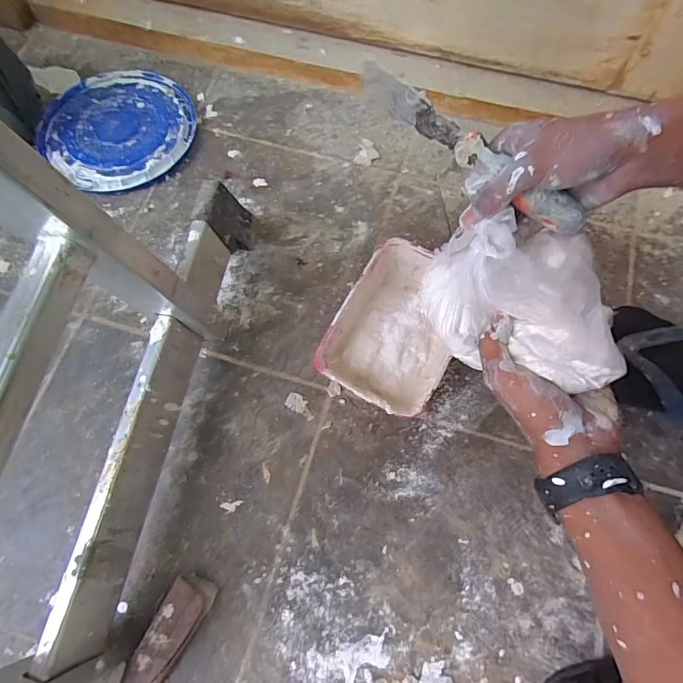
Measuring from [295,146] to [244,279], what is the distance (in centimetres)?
20.5

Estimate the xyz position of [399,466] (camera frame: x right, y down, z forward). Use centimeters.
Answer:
(5.9, 12.7, 42.4)

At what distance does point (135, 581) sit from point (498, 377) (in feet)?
1.236

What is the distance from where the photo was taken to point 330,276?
0.494 metres

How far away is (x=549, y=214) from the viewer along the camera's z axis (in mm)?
319

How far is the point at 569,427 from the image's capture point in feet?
0.954

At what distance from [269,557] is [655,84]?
27.62 inches

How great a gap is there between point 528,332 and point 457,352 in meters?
0.056

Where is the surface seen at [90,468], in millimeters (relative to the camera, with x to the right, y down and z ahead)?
(-254, 129, 422)

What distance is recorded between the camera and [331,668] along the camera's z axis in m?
0.369

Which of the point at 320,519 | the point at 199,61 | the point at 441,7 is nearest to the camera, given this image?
the point at 320,519

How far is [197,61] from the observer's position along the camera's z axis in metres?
0.598

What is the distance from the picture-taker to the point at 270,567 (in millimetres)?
395

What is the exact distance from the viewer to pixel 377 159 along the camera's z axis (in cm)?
55.0

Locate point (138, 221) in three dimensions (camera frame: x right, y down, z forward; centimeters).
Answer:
(-25.1, -14.8, 51.7)

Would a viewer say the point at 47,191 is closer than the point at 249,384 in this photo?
Yes

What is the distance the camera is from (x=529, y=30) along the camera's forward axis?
1.650ft

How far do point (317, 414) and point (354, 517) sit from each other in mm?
107

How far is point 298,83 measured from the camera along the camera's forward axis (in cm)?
59.9

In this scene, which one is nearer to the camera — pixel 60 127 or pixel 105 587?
pixel 105 587

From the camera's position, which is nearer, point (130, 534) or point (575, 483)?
point (575, 483)

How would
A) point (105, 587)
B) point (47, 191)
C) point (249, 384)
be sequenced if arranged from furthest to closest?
point (249, 384) > point (105, 587) > point (47, 191)

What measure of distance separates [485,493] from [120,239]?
38.9 centimetres
